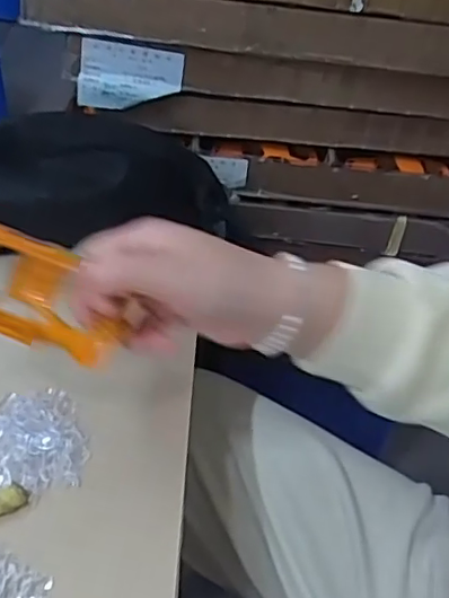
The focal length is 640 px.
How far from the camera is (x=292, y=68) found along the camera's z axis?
2.004ft

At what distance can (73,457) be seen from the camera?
1.328 ft

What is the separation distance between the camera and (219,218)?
54.3cm

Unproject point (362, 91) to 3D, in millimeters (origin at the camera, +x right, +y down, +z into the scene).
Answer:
(138, -206, 626)

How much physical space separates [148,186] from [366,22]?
261mm

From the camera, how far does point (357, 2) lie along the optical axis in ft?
1.816

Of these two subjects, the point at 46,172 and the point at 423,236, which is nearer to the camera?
the point at 46,172

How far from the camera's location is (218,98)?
64.4 centimetres

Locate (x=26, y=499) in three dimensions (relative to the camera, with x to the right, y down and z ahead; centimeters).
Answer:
(-11.7, 11.7, 38.3)

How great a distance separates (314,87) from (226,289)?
364 millimetres

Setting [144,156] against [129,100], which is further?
[129,100]

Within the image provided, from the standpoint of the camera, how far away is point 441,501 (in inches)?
21.87

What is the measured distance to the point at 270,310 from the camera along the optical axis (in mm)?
356

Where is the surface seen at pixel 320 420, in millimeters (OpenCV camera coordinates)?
(89, 112, 599)

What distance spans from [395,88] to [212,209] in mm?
238

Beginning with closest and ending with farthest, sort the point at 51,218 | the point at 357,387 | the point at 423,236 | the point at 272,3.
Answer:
the point at 357,387 < the point at 51,218 < the point at 272,3 < the point at 423,236

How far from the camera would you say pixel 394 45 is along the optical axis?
586 mm

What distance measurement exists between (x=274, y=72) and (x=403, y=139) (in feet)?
0.546

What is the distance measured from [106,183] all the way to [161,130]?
19.2 cm

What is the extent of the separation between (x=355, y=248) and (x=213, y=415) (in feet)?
0.986

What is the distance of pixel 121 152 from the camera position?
50.7 centimetres

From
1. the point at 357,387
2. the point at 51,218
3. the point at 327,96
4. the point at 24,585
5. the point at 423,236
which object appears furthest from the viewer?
the point at 423,236

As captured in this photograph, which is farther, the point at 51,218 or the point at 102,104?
the point at 102,104
